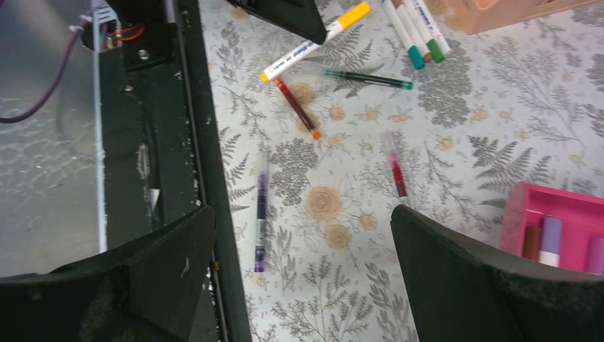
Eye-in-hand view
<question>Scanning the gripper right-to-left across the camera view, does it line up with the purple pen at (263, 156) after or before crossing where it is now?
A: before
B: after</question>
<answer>B</answer>
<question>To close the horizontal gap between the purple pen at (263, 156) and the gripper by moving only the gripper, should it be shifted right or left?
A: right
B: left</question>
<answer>B</answer>
